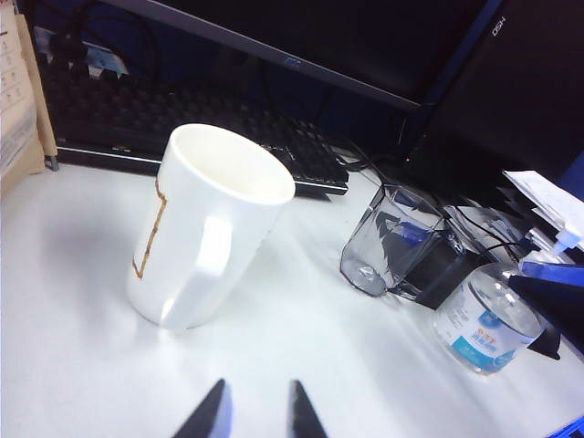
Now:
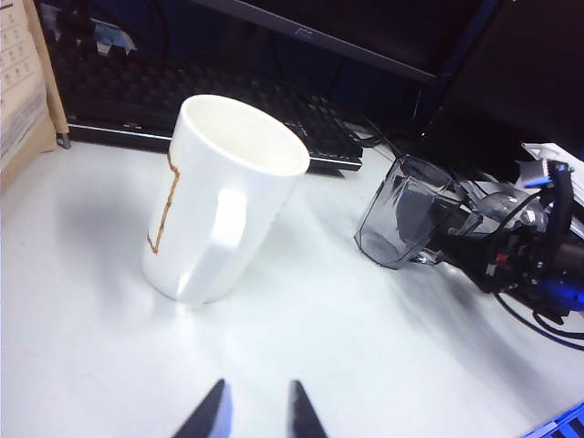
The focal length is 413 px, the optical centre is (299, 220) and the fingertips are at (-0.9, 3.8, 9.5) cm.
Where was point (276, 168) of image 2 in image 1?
[261, 197]
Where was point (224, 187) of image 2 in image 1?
[210, 215]
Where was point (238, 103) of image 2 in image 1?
[226, 132]
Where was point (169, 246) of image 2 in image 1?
[154, 272]
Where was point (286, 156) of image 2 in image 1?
[272, 185]
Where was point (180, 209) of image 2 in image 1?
[166, 236]
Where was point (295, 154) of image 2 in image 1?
[280, 183]
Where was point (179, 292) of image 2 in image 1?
[162, 318]
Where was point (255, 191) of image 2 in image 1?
[240, 219]
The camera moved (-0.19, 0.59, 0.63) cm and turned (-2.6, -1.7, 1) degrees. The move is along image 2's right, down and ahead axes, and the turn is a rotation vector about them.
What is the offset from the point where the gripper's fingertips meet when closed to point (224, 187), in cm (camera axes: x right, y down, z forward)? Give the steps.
Match in image 1: (210, 215)
Lens distortion: small
Without the rotation = (210, 215) rotated by (2.6, 1.7, -1) degrees = (222, 198)
Parallax in y = 198 - 187 = 11 px
Pixels from centre = 198 - 220 = -22 px
Depth = (focal length * move down - pixels from centre * move ahead) / parallax = (413 * 0.59 - (-22) * 0.63) / 11 = (243.67 - (-13.86)) / 11 = 257.53 / 11 = 23.4 cm
Right of the camera = (x - centre x) * depth / focal length = (224 - 299) * 23.4 / 413 = -4.2 cm
Down from the camera = (y - centre y) * depth / focal length = (187 - 220) * 23.4 / 413 = -1.9 cm
From the fingertips = (right, down, depth) - fingertips = (-4.2, -1.9, 23.4) - (-0.9, 3.8, 9.5) = (-3.3, -5.7, 13.9) cm
If I closed now, would that point be between the fingertips? no
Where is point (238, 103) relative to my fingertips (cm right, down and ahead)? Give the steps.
Match in image 1: (226, 132)
Lens distortion: small
Without the rotation = (226, 132) rotated by (2.6, 1.7, -1) degrees = (236, 114)
Parallax in y = 114 - 103 = 11 px
Pixels from centre = 114 - 220 = -106 px
Depth = (focal length * move down - pixels from centre * move ahead) / parallax = (413 * 0.59 - (-106) * 0.63) / 11 = (243.67 - (-66.78)) / 11 = 310.45 / 11 = 28.2 cm
Right of the camera = (x - centre x) * depth / focal length = (238 - 299) * 28.2 / 413 = -4.2 cm
Down from the camera = (y - centre y) * depth / focal length = (103 - 220) * 28.2 / 413 = -8.0 cm
From the fingertips = (right, down, depth) - fingertips = (-4.2, -8.0, 28.2) - (-0.9, 3.8, 9.5) = (-3.3, -11.8, 18.7) cm
If I closed now, would that point be between the fingertips? no
